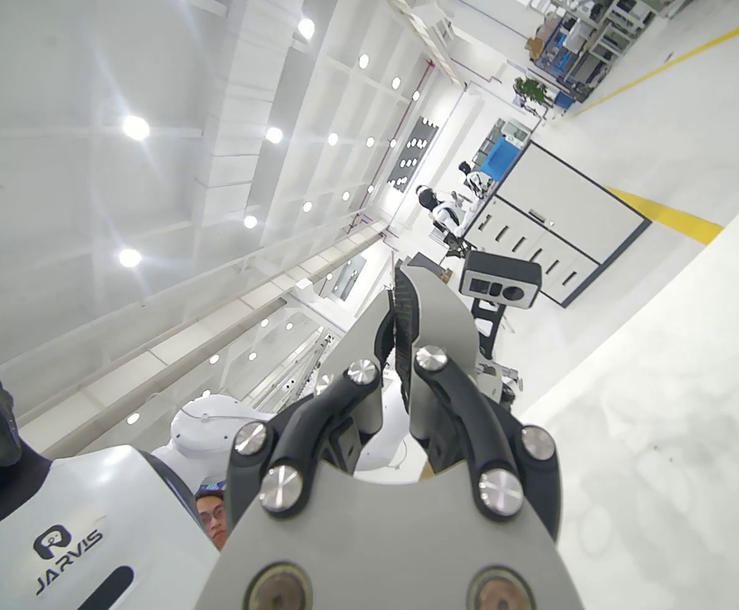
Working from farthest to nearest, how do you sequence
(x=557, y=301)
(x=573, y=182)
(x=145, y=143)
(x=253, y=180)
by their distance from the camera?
(x=253, y=180), (x=145, y=143), (x=557, y=301), (x=573, y=182)

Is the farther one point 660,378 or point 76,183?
point 76,183

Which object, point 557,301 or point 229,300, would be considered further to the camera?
point 229,300

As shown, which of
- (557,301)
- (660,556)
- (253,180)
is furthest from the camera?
(253,180)

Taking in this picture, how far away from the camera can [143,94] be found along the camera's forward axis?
2.262 m

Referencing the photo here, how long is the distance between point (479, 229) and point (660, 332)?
194.0 centimetres

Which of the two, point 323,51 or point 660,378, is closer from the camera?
point 660,378

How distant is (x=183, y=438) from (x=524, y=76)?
7184 millimetres

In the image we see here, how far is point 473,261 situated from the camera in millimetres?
258

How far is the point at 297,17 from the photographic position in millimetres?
2764

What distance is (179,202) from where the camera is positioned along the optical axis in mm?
3180

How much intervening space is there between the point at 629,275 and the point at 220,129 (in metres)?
3.744

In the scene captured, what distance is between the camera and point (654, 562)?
0.763ft

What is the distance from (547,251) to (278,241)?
13.303 ft

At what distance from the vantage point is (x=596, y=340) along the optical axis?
1540 millimetres

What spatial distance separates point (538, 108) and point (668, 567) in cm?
716.1

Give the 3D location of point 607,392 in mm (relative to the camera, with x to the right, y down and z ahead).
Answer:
(345, 126, 402)

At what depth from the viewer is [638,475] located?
29.7 cm

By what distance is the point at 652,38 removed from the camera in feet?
10.459

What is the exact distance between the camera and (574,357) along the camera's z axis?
163.9 cm

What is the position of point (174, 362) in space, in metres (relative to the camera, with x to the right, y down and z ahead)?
(-2.466, 0.729, 3.799)

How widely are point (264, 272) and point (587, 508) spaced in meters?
5.263

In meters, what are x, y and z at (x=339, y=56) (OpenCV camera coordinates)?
(-0.399, -3.316, 3.659)
